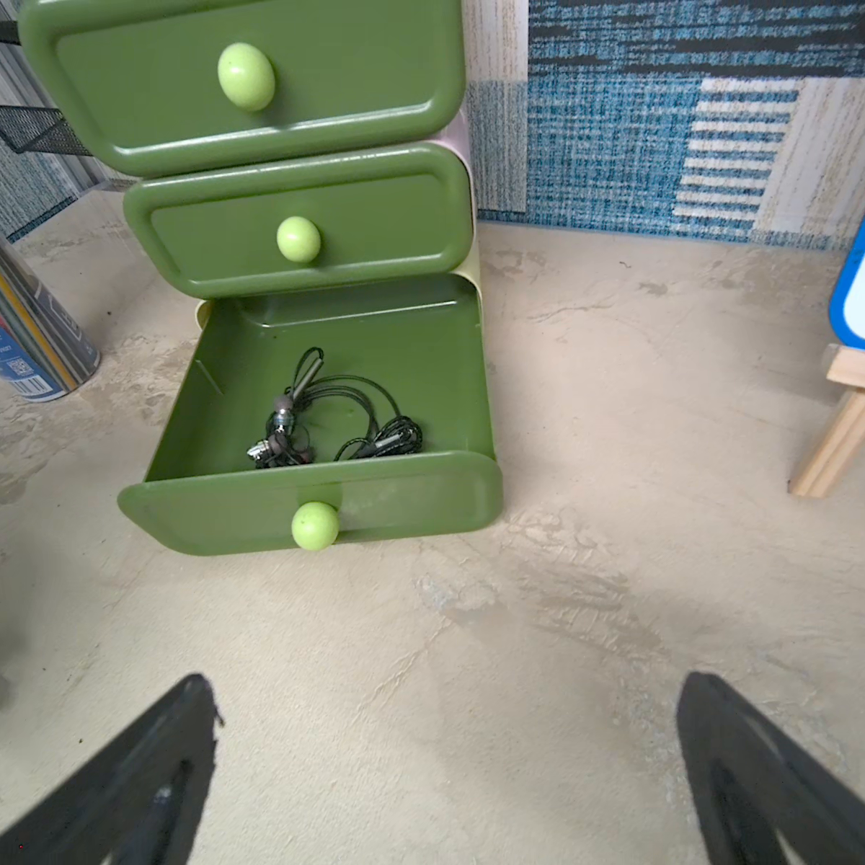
In this image, the depth of the bottom drawer is roughly 40.1 cm.
For the round green knob seen at <243, 67>, the width is 2.5 cm.
Looking through the camera, the round green knob seen at <243, 67> is about 21.8 cm away.
